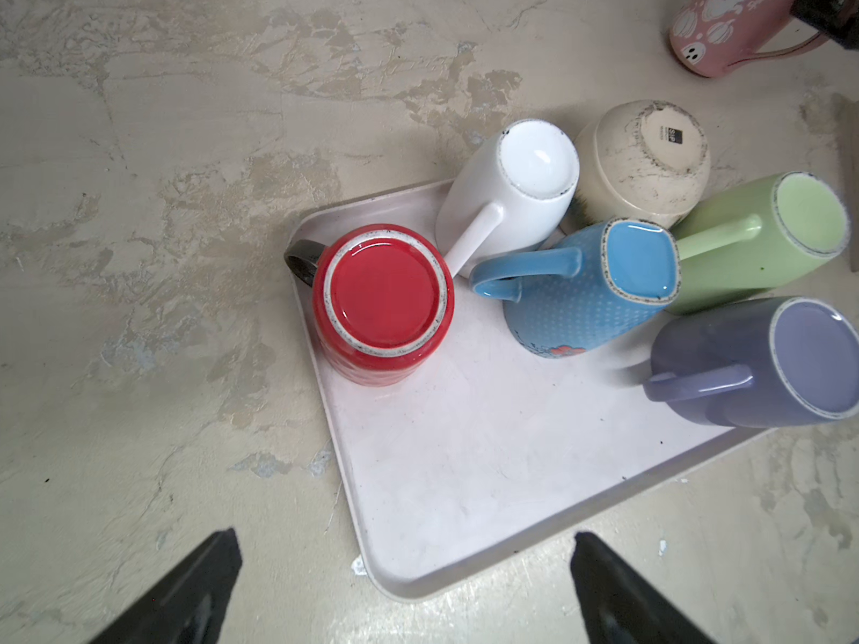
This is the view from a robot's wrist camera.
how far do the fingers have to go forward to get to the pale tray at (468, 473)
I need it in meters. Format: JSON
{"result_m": 0.123}

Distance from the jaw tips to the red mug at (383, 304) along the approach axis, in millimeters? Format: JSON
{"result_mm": 109}

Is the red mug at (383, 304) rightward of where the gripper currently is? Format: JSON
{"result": false}

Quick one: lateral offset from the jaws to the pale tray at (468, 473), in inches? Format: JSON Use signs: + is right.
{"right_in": 1.7}

